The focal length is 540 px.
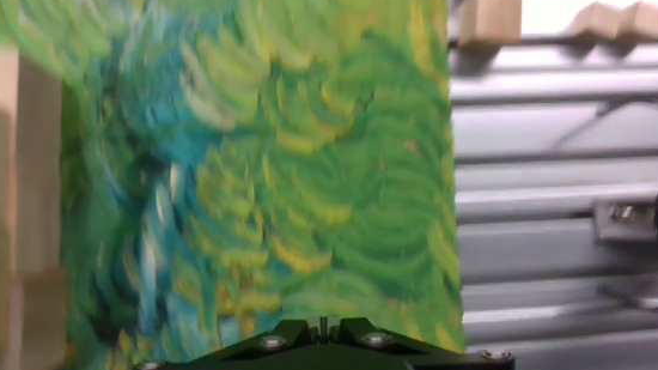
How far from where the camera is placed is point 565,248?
1.186ft

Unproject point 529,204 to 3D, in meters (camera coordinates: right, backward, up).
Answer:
(0.133, -0.360, -0.013)

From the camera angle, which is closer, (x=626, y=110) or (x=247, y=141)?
(x=247, y=141)

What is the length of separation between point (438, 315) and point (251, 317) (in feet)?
0.389

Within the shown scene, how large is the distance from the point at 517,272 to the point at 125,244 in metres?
0.250

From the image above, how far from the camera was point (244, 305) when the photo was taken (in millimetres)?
335

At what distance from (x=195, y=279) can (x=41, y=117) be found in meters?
0.126

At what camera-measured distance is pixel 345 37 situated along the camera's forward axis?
1.138 ft

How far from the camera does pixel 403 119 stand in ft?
1.148

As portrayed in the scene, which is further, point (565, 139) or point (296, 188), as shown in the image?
point (565, 139)

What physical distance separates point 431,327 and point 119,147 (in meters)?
0.224

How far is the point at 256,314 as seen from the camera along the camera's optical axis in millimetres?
335

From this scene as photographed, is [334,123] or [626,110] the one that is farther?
[626,110]

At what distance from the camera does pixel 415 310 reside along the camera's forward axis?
34.7 centimetres

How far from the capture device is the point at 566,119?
1.196 ft

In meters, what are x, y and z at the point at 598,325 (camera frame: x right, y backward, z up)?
(0.180, -0.362, -0.093)

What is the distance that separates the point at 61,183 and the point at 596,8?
35.3cm

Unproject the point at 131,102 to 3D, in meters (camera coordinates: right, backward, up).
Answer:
(-0.121, -0.331, 0.050)

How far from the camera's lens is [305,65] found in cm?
34.4

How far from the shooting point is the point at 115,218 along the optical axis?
0.328 metres

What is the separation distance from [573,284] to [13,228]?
0.334 m
